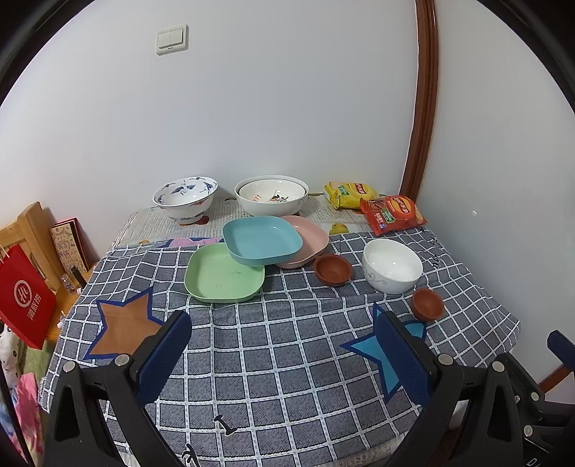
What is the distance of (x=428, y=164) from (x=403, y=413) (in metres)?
0.775

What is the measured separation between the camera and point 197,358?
0.877 ft

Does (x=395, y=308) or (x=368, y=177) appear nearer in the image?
(x=395, y=308)

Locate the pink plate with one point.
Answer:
[310, 236]

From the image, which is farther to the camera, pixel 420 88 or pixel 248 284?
pixel 420 88

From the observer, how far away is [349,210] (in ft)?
2.086

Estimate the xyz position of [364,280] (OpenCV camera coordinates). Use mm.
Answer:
(159, 59, 412)

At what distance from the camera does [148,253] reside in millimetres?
422

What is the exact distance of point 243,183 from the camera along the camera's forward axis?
1.995 ft

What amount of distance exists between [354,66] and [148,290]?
801 mm

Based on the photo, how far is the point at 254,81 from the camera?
0.477m

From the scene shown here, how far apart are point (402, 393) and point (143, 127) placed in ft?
2.765

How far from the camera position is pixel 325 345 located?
0.980 feet

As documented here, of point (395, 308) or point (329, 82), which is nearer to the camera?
point (395, 308)

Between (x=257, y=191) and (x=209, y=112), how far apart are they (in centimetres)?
28.2

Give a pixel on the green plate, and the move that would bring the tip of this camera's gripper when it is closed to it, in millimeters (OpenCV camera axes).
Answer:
(223,276), offset (-113, 15, 272)

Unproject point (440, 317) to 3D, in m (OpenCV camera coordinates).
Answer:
(0.297, 0.127, 0.327)

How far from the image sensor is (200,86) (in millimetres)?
453

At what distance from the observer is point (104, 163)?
496mm
